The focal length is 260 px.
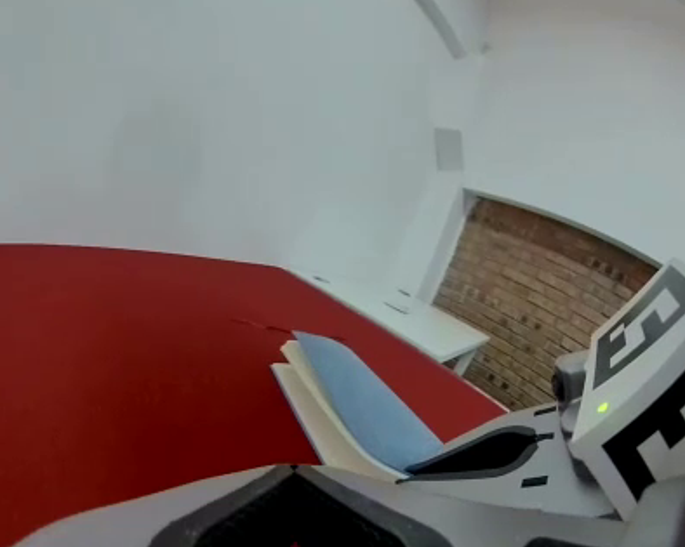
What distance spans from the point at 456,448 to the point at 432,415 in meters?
0.20

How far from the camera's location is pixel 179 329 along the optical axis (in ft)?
0.96

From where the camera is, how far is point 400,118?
1.14 m

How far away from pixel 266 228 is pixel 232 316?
0.50 m

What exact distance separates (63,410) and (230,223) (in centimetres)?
68.5

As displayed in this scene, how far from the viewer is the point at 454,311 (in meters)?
1.53

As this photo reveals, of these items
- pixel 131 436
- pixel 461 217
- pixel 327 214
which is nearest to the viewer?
pixel 131 436

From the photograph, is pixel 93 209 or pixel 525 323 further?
pixel 525 323

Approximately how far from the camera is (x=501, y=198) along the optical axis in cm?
136.0

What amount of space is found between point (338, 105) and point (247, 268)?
0.64 m

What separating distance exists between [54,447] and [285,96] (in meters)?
0.92

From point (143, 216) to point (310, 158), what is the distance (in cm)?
54.5

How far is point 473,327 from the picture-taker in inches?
57.18

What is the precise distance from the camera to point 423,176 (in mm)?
1399

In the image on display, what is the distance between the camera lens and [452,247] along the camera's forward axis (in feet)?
5.20

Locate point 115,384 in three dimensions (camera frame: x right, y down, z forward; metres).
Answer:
(-0.196, 0.088, 0.161)

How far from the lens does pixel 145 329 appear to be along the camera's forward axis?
26.1 cm

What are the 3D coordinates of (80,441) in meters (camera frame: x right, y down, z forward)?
(-0.175, 0.105, 0.098)

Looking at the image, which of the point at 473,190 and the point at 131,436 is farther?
the point at 473,190

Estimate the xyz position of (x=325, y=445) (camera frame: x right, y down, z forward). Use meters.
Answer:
(-0.010, 0.144, 0.191)

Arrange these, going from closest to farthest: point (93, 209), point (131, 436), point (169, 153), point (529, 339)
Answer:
point (131, 436)
point (93, 209)
point (169, 153)
point (529, 339)

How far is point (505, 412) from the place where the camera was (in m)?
0.43

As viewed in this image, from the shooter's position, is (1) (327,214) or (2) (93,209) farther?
(1) (327,214)
